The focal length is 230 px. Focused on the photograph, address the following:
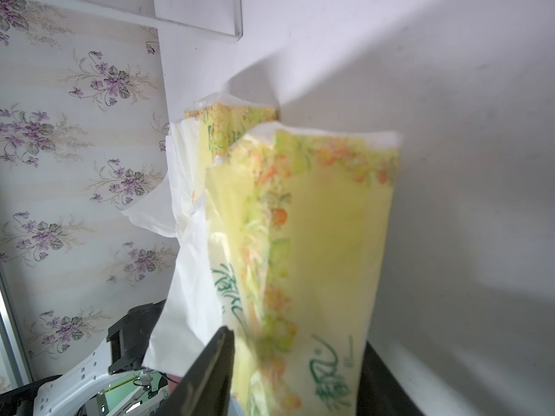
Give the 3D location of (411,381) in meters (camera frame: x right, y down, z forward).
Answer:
(0.057, 0.068, 0.097)

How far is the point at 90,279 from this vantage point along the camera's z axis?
628mm

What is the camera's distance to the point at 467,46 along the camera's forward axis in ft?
0.208

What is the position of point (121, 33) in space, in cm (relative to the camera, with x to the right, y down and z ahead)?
(-37.8, -39.7, 57.6)

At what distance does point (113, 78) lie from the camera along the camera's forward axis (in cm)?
58.3

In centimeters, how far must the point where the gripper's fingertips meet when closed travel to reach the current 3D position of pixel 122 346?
39.7

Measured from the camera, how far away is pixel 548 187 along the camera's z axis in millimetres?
55

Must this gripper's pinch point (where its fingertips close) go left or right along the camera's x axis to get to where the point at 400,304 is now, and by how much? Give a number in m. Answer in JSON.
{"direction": "right", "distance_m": 0.049}

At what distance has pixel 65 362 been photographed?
633 millimetres

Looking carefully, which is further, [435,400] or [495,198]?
[435,400]

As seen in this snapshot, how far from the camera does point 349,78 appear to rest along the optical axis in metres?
0.099

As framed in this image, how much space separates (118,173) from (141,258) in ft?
0.753

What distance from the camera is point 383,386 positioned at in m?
0.065

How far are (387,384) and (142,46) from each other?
78.0cm

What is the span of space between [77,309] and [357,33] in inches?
32.70

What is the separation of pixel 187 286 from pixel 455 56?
0.175 meters

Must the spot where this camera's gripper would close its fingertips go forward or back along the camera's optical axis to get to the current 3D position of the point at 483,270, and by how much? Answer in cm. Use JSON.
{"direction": "back", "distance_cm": 2.5}

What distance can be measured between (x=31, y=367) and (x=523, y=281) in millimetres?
931

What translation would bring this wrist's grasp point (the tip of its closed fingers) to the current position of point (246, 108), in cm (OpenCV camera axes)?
(-2.1, -10.6, 4.6)

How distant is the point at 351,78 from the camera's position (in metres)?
0.098

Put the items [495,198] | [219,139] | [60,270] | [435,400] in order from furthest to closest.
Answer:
[60,270] → [219,139] → [435,400] → [495,198]

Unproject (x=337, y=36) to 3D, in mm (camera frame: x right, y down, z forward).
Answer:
(27, -70, 102)

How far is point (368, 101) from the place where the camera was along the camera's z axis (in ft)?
0.305

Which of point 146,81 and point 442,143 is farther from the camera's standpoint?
point 146,81

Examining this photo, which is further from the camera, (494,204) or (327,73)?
(327,73)

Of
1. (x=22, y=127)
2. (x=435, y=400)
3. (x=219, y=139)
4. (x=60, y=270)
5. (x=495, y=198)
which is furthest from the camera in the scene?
(x=60, y=270)

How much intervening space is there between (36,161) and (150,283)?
385 millimetres
